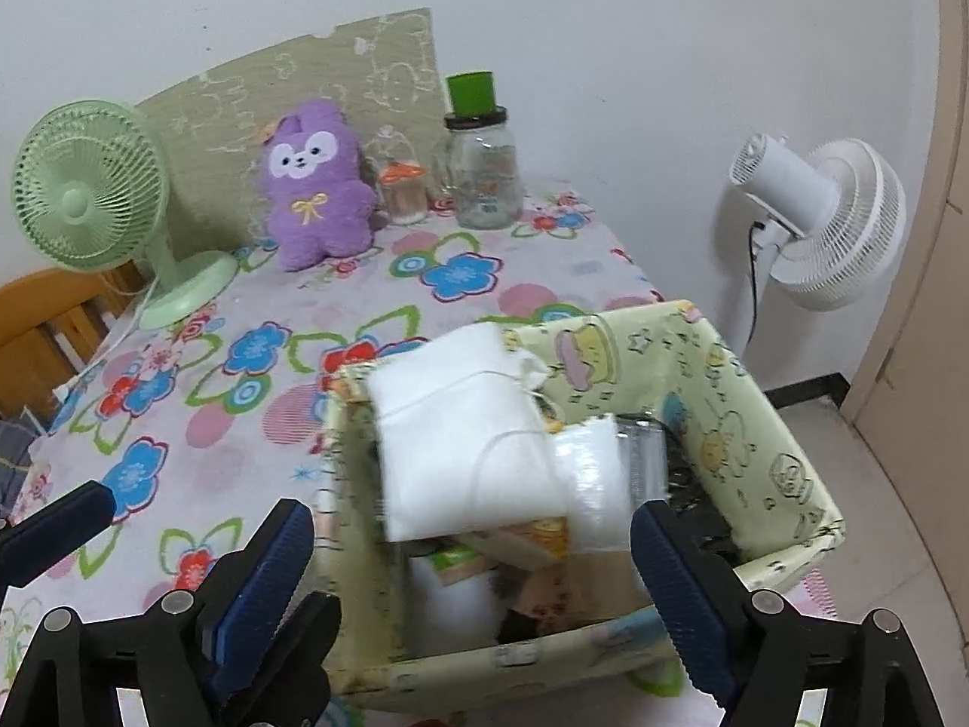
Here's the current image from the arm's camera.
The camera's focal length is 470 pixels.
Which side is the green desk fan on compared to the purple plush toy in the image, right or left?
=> left
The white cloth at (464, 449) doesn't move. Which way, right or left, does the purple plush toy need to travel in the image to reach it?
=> right
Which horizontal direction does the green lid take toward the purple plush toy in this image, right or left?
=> left
